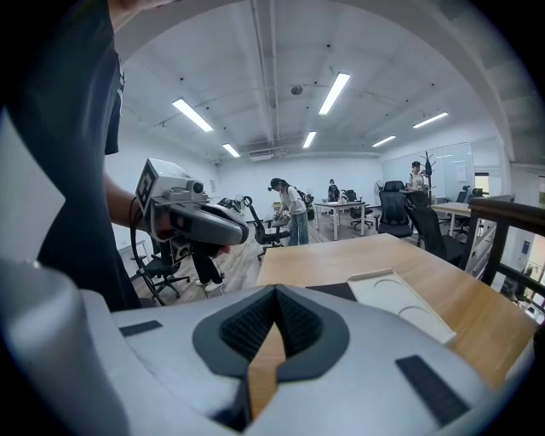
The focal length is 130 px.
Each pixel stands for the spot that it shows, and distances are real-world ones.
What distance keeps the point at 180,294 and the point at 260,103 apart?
4082 mm

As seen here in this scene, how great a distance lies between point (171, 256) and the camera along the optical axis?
7.06 inches

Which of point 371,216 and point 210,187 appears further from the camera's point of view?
point 210,187

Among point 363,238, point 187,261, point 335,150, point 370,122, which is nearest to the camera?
point 363,238

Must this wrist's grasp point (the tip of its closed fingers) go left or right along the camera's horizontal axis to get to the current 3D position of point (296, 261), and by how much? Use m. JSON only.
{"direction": "right", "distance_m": 0.116}

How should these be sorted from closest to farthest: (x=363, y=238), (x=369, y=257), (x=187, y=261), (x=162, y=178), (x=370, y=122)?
1. (x=162, y=178)
2. (x=369, y=257)
3. (x=363, y=238)
4. (x=187, y=261)
5. (x=370, y=122)

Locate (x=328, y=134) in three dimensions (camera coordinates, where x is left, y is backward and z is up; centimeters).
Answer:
(-228.5, -457.8, 361.6)

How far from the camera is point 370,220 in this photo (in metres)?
3.63

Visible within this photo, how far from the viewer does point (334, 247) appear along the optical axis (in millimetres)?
676

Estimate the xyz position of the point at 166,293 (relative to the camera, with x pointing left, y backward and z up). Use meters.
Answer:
(1.588, -1.436, -1.069)

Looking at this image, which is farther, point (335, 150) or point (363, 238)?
point (335, 150)

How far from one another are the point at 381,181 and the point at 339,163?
2401mm

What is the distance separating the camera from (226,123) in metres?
3.02

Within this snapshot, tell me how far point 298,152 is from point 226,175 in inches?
127.78

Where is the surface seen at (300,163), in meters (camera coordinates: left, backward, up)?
(-1.141, -5.213, 2.506)

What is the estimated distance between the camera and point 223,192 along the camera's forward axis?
5.49 meters

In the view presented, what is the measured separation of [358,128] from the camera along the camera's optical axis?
152.95 inches

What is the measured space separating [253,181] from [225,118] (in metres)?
2.83

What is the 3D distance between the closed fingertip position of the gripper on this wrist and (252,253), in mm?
2636

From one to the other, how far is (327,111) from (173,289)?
4.28m

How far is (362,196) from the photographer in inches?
212.07

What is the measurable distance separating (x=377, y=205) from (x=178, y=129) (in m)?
8.46

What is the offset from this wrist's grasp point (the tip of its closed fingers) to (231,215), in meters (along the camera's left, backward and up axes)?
(0.055, -0.076, 0.062)

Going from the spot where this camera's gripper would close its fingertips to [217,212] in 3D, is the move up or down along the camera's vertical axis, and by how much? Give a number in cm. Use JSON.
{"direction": "up", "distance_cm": 6.7}

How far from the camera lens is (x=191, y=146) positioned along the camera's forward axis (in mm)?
3391

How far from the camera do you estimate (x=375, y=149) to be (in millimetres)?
4645

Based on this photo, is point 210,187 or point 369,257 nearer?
point 369,257
